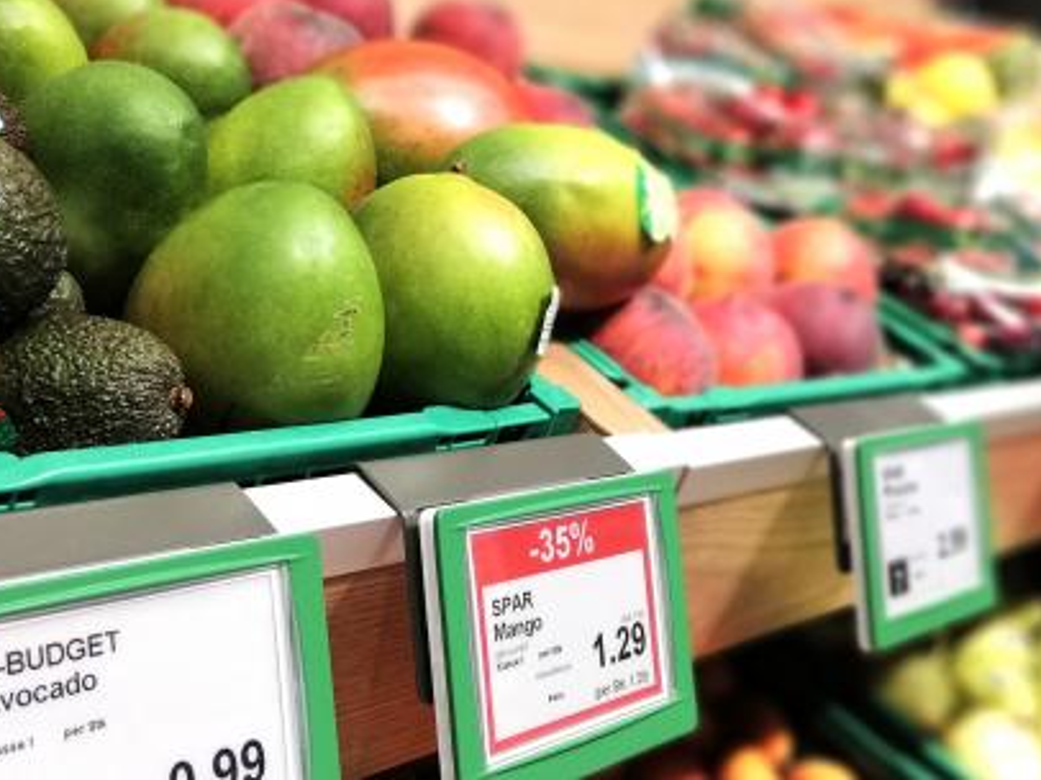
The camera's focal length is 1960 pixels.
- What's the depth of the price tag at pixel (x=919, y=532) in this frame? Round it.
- 98cm
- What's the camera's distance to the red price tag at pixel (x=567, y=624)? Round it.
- 74cm
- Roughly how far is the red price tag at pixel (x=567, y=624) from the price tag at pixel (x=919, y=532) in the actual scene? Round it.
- 29cm
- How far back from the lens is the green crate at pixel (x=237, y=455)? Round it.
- 70cm
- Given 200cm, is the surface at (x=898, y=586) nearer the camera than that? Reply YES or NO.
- YES
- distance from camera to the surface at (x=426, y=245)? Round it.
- 80cm
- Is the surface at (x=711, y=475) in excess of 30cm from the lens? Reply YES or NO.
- YES
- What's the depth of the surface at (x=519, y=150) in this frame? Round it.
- 91cm
